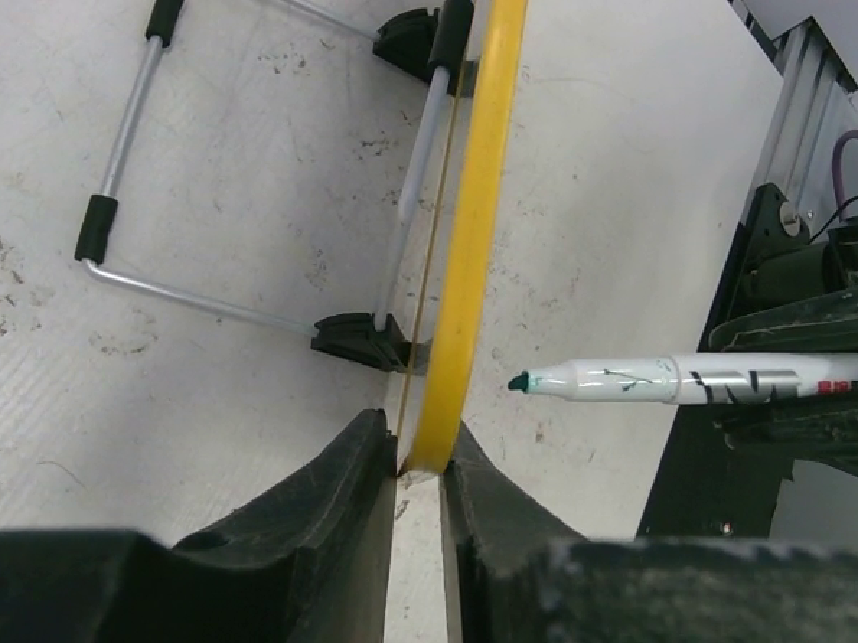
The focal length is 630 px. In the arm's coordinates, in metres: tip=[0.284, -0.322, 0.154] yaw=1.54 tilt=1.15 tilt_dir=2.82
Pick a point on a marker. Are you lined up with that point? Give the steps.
Marker: pixel (698, 378)
Spot straight below the gripper: (412, 424)
Error right in the image ≈ 0.028 m
Error up in the image ≈ 0.007 m
Image right, in the arm's axes = (cos(yaw), sin(yaw)) = (cos(1.54), sin(1.54)) = (0.031, 1.000)
Image up, in the arm's axes = (-sin(yaw), cos(yaw)) = (-1.000, 0.031)
Move = error right × image right + error up × image up = 0.028 × (0.031, 1.000) + 0.007 × (-1.000, 0.031) = (-0.006, 0.028) m
New position = tip + move = (0.284, -0.322) + (-0.006, 0.028) = (0.278, -0.294) m
Length of the move = √((-0.006)² + 0.028²) = 0.029 m
Lined up (within 0.02 m)? 0.029 ≥ 0.02, so no
